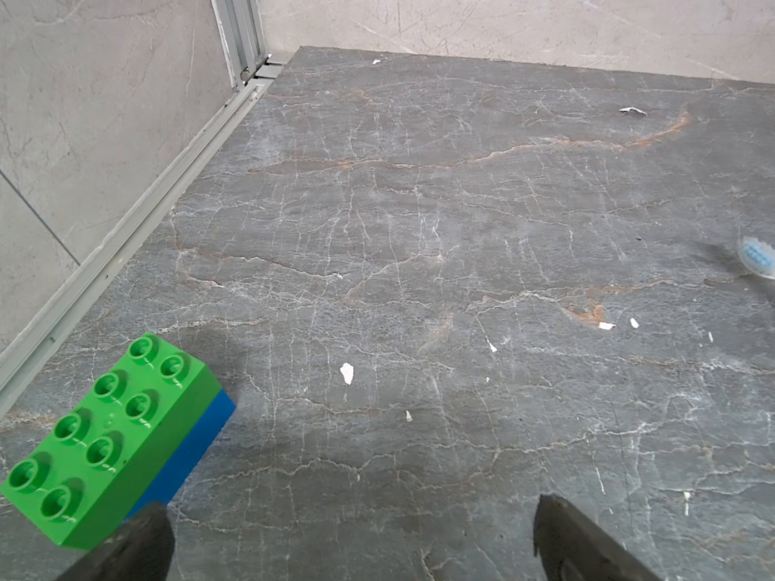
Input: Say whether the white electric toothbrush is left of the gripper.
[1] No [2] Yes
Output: 1
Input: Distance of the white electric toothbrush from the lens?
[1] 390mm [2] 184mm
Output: 2
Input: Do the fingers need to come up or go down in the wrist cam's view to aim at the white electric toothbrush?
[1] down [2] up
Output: 2
